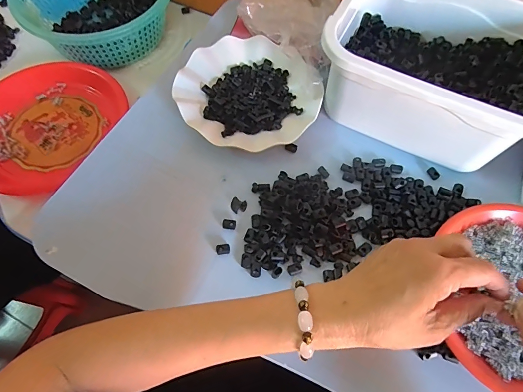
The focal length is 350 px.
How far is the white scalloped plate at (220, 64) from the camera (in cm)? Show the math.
Edges: (171, 93), (324, 93)
Real size ≈ 20.1 cm
Size in the image = 324 − 171 = 153 px
Depth = focal length × real size / size in the image = 350 × 20.1 / 153 = 46.0 cm
